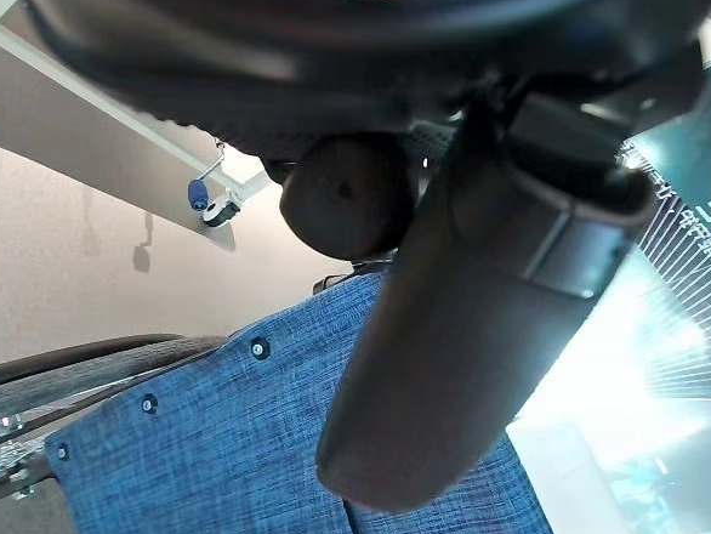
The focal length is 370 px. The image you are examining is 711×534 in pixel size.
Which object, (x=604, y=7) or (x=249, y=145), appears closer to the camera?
(x=604, y=7)

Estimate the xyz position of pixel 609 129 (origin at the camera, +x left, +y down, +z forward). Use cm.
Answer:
(-3.4, -1.8, 4.9)

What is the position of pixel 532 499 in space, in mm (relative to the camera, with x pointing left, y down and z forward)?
(-85, 112, 171)

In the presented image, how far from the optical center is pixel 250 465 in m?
0.20

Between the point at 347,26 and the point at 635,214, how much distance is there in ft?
0.14

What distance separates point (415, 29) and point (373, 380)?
52mm

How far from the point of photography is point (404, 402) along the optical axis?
0.206 ft

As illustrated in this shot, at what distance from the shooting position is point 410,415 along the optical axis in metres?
0.06

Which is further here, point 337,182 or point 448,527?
point 448,527

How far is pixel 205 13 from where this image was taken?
0.136 ft

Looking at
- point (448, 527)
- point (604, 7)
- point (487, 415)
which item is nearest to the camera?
point (604, 7)

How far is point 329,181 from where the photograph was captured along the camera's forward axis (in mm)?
69

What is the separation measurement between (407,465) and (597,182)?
0.06 m

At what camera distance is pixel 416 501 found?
7.3 centimetres

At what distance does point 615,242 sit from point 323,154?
0.05 m

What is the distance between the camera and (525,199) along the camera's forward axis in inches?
1.87

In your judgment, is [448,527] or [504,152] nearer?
[504,152]

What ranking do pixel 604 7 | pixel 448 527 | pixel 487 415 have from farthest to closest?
pixel 448 527, pixel 487 415, pixel 604 7

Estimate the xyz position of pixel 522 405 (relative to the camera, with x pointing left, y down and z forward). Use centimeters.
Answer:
(-2.9, 2.4, 6.2)

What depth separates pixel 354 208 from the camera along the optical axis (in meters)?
0.07

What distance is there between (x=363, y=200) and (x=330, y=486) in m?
0.06

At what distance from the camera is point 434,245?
5.5 cm
